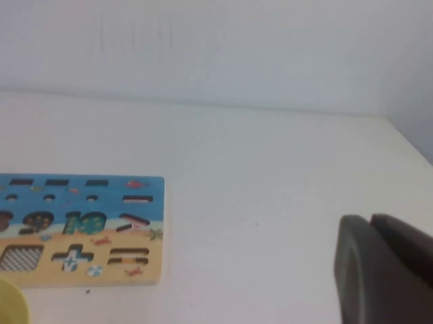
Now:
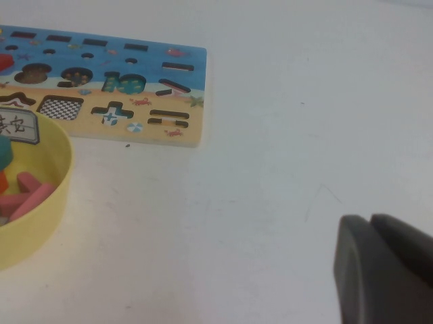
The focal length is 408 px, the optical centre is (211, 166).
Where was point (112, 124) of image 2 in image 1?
[72, 270]
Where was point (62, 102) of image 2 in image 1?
[23, 250]
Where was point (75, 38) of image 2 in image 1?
[37, 179]
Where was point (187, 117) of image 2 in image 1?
[146, 252]
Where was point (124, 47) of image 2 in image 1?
[85, 184]
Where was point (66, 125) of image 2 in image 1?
[26, 276]
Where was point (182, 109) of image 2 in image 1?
[142, 244]
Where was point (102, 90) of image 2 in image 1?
[63, 233]
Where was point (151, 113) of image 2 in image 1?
[112, 252]
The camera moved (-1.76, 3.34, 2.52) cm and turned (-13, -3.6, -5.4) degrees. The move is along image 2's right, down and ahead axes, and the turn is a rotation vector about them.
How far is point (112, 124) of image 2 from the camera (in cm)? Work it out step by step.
Same point in image 1: (72, 270)
Lens distortion: small
With the camera's turn undone = (72, 270) rotated by (13, 3.6, 5.4) degrees = (99, 163)
Shift in y = 163 - 124 = 39 px
Pixels from centre = 163 - 166 = -3 px
Depth = (focal length * move down - pixels from centre * move ahead) / shift = (408 * 3.34 - (-3) * 2.52) / 39 = (1362.72 - (-7.56)) / 39 = 1370.28 / 39 = 35.1 cm
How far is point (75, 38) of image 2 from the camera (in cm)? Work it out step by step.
Same point in image 1: (37, 179)
Lens distortion: small
With the camera's turn undone = (37, 179) rotated by (13, 3.6, 5.4) degrees = (67, 71)
Shift in y = 71 - 38 = 33 px
Pixels from centre = 71 - 166 = -95 px
Depth = (focal length * move down - pixels from centre * move ahead) / shift = (408 * 3.34 - (-95) * 2.52) / 33 = (1362.72 - (-239.4)) / 33 = 1602.12 / 33 = 48.5 cm
